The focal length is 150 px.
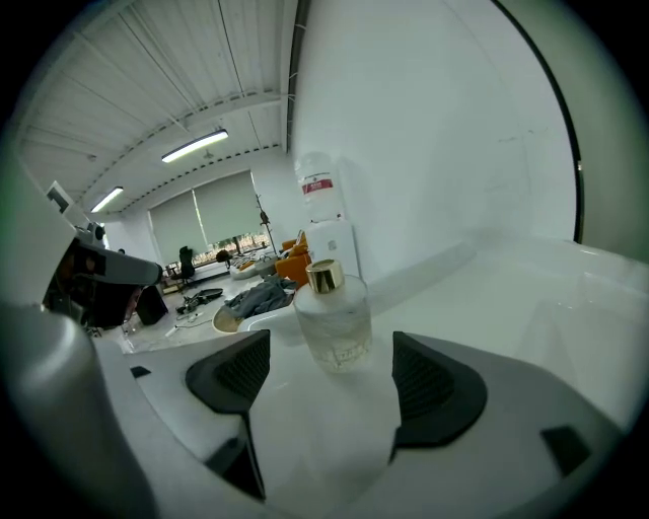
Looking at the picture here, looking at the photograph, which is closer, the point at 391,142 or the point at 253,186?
the point at 391,142

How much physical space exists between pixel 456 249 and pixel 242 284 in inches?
128.41

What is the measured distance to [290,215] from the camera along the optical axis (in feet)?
12.557

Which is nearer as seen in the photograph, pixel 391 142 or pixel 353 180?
pixel 391 142

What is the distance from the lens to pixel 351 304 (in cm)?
10.9

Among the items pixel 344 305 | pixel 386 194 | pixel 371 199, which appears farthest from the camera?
pixel 371 199

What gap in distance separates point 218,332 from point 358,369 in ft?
3.122

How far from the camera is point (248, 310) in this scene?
2.666 ft

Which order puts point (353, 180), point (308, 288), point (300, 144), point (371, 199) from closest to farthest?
1. point (308, 288)
2. point (371, 199)
3. point (353, 180)
4. point (300, 144)

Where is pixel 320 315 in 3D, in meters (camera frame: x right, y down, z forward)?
(-0.004, 0.043, 0.112)

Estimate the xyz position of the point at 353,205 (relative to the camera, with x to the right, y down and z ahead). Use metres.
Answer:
(0.176, -0.344, 0.936)

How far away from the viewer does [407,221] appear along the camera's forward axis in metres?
0.529

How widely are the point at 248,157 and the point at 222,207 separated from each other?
1484mm

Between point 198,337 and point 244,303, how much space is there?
135.2 cm

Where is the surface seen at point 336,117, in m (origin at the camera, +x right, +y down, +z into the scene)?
(0.066, -0.902, 0.762)

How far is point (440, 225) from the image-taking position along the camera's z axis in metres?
0.392

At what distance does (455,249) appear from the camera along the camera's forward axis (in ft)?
1.142

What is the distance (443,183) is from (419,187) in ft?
0.311

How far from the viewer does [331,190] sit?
94.5 centimetres

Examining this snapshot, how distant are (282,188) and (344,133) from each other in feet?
10.903

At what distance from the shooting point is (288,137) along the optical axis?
109.79 inches

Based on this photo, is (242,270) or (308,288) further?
(242,270)

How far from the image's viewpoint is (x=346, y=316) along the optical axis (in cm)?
10.9
